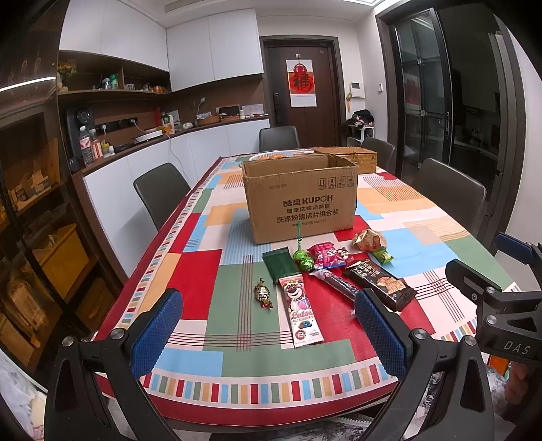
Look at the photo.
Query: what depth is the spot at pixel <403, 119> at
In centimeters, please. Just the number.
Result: 156.9
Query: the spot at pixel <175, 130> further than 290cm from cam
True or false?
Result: false
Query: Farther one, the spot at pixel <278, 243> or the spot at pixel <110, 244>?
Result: spot at pixel <110, 244>
